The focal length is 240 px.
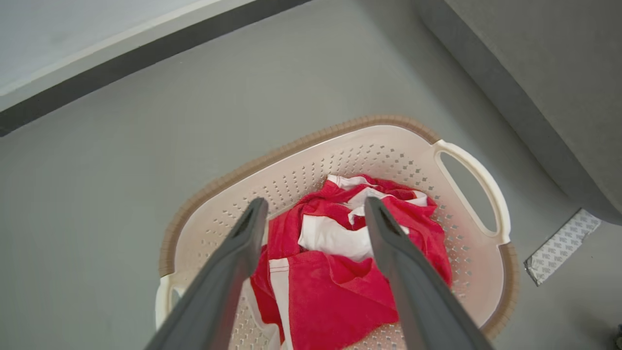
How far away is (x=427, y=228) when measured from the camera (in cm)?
27.2

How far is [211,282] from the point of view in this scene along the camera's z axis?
6.6 cm

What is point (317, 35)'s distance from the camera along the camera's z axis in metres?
0.48

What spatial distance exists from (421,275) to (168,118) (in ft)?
1.52

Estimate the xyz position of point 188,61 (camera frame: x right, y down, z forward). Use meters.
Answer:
(-0.231, -0.234, 0.442)

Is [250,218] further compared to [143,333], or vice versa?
[143,333]

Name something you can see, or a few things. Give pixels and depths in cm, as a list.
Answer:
- clothing (335,292): 27.1 cm
- basket (292,146): 24.3 cm
- patterned strip (561,241): 37.7 cm

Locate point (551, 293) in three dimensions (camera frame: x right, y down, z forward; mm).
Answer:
(380, 171, 356)

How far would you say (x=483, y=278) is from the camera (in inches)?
9.31

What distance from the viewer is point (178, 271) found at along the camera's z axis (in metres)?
0.21

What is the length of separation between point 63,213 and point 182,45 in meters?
0.35

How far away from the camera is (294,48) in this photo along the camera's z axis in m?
0.46

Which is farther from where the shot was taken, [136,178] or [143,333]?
[136,178]

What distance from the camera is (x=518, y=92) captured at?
0.34m

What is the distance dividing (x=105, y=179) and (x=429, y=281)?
18.89 inches

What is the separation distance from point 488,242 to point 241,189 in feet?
0.84

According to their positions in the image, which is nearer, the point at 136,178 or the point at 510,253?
the point at 510,253

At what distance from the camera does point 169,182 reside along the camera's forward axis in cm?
38.0
